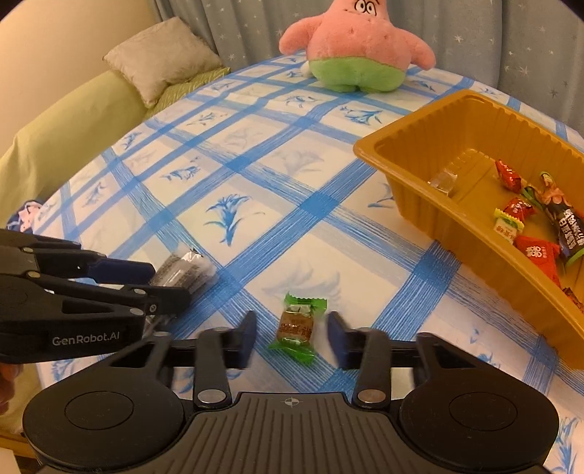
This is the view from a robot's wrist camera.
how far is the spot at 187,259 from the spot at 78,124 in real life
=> ~122.7 centimetres
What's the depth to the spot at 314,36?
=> ~31.8 centimetres
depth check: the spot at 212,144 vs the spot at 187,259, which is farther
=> the spot at 212,144
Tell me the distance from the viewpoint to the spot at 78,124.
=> ~84.0 centimetres
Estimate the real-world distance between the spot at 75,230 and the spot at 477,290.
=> ~45.9 centimetres
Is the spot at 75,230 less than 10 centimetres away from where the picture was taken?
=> no
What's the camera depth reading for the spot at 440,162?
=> ~23.6 centimetres
